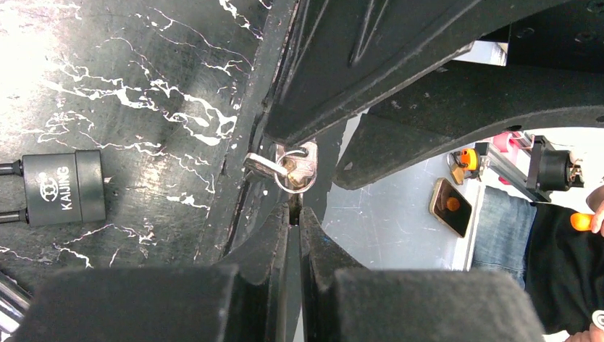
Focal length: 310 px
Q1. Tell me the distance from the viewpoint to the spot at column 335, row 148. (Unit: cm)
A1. I'd say 42.6 centimeters.

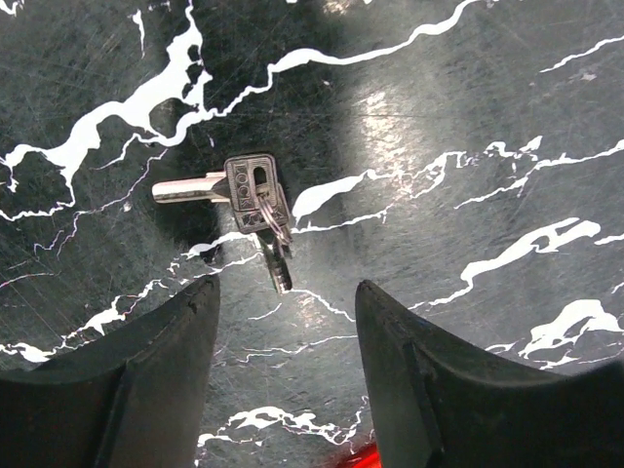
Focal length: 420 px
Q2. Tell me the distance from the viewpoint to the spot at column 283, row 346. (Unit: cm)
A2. I'd say 18.1 centimeters.

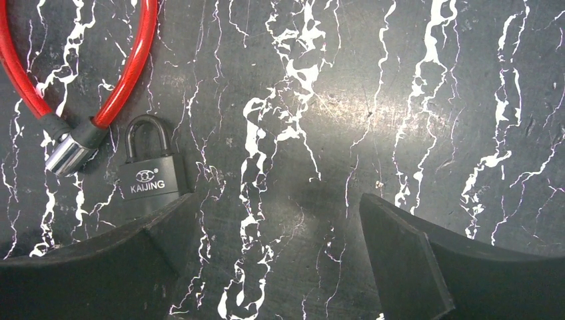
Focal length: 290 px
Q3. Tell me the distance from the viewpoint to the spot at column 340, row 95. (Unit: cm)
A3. I'd say 24.0 centimeters.

